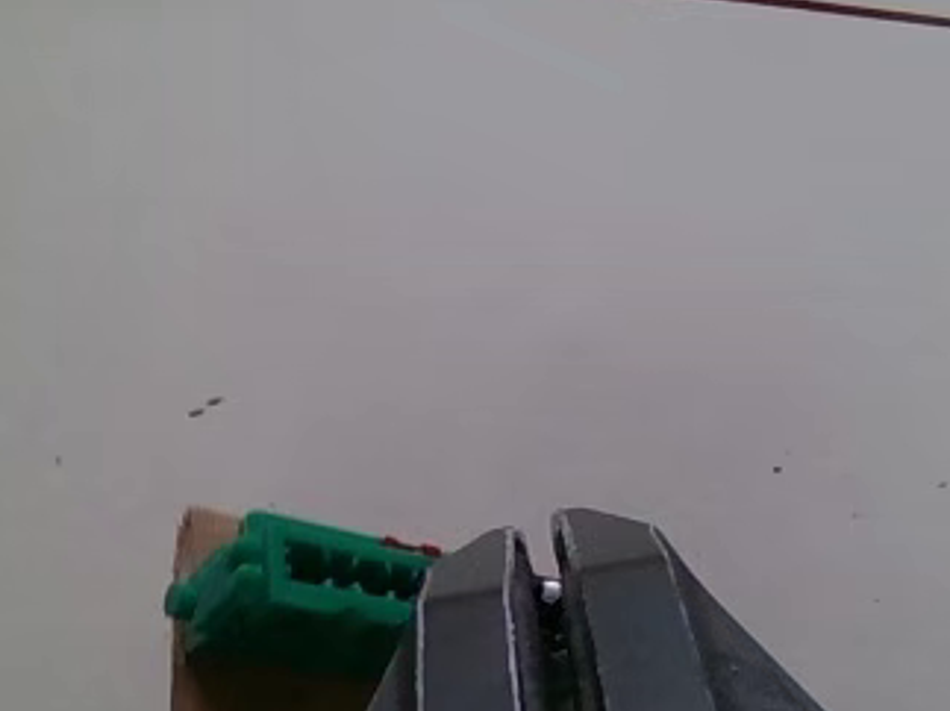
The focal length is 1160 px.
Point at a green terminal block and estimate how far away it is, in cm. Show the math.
Pixel: (304, 597)
Edge pixels: (279, 662), (311, 524)
Apparent size = √((311 − 279)² + (662 − 524)²) = 142 px
Actual size ≈ 1.1 cm
Distance = focal length × actual size / apparent size = 1160 × 1.1 / 142 = 9.0 cm
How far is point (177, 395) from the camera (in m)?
0.148
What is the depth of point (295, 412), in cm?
14.4
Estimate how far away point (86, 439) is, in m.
0.147
